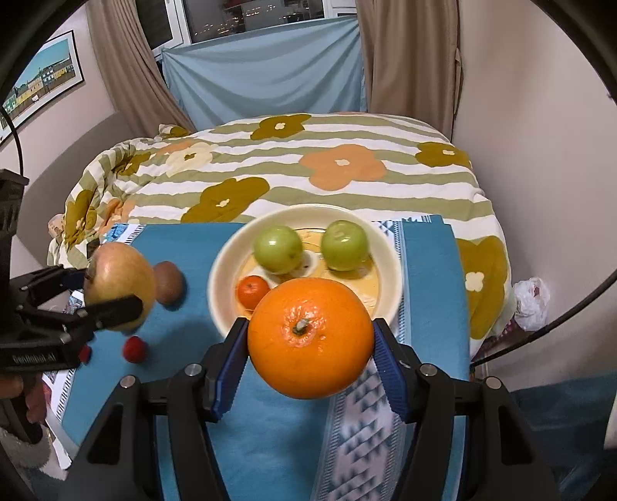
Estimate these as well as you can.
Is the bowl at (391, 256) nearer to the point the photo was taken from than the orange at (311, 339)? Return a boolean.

false

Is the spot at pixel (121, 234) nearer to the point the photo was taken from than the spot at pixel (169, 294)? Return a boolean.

false

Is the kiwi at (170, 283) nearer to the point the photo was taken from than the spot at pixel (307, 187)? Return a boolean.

true

